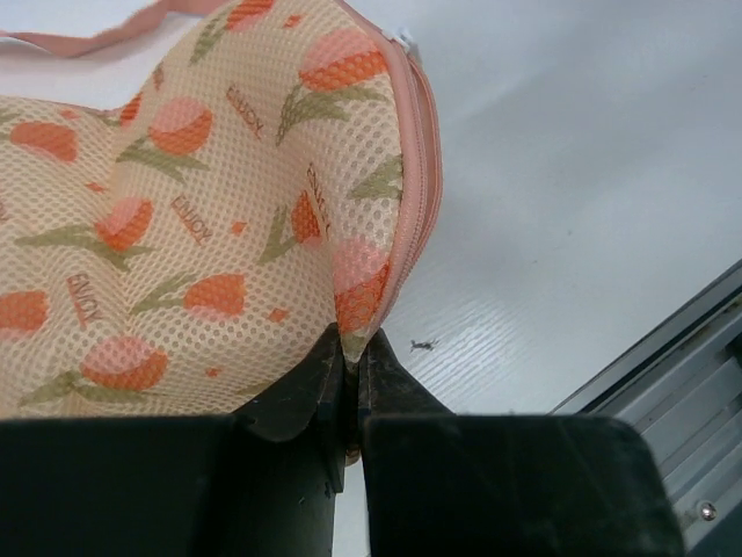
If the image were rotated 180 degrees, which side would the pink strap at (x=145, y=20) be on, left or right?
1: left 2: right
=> 2
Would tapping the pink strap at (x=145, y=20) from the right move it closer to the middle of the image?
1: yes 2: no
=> 2
